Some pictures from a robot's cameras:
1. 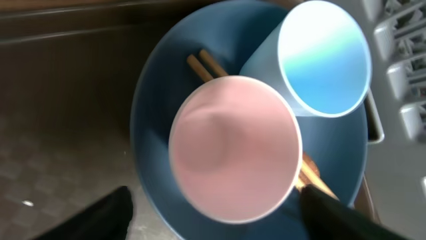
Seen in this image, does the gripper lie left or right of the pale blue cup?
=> left
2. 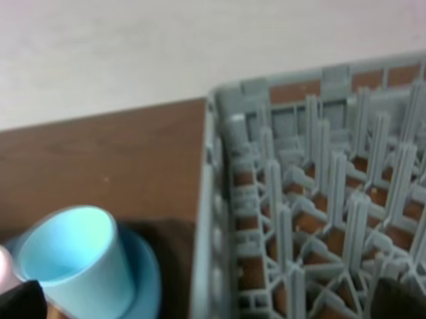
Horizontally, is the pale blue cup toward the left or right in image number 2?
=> left
